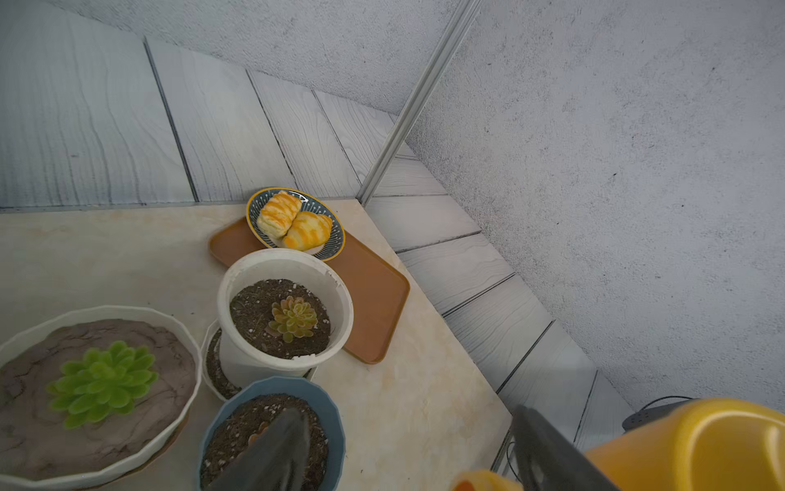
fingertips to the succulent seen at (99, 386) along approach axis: 95 mm
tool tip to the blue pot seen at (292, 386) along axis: 162 mm
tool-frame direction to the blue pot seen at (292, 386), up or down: down
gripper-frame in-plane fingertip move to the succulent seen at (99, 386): 248 mm left, 99 mm down
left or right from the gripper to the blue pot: left
